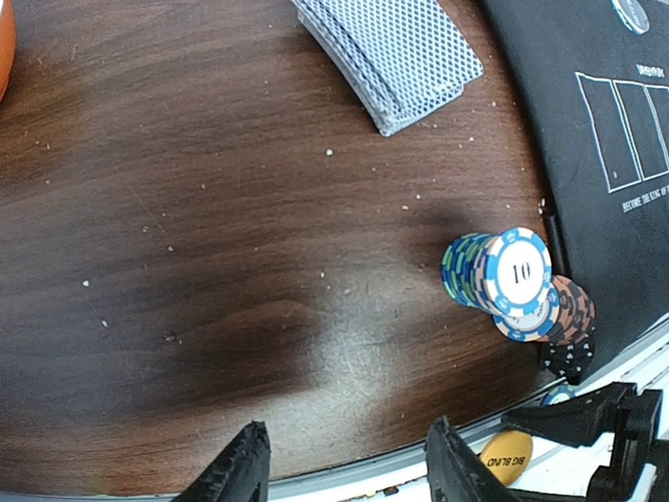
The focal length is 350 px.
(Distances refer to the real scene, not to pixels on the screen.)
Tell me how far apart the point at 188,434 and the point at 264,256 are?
10.2cm

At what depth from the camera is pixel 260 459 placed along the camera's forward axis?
86 millimetres

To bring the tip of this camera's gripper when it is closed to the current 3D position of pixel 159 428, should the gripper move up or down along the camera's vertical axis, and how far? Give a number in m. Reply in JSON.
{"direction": "down", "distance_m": 0.034}

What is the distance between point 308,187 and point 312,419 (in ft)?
0.389

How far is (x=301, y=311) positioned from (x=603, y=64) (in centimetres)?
33.0

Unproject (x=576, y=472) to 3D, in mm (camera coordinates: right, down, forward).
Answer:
(194, 177, 214)

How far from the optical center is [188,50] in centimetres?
15.4

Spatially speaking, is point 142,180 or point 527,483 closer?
point 142,180

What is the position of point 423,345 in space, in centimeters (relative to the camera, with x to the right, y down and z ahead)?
(4.3, 4.6, 18.4)

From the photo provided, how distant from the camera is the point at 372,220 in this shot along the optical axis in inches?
6.97

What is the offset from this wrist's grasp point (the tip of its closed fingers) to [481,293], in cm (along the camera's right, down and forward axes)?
(6.0, -3.8, 5.6)

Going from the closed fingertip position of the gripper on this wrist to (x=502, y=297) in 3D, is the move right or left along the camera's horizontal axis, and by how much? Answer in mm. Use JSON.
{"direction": "right", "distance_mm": 67}

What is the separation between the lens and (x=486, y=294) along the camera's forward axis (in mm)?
143

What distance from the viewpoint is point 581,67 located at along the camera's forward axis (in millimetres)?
213

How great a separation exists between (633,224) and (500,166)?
0.500 feet

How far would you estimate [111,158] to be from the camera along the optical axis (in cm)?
14.6

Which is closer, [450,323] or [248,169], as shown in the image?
[248,169]

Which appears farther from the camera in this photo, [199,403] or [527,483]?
[527,483]

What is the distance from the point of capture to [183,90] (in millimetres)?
155

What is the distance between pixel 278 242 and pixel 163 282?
0.060 meters

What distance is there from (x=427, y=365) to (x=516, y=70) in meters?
0.195

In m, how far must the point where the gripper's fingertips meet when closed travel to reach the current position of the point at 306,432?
0.087

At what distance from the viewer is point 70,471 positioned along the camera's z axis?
0.448 feet

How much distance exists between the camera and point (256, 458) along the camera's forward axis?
3.24 inches

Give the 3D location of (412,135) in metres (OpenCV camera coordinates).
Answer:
(0.037, -0.069, 0.182)
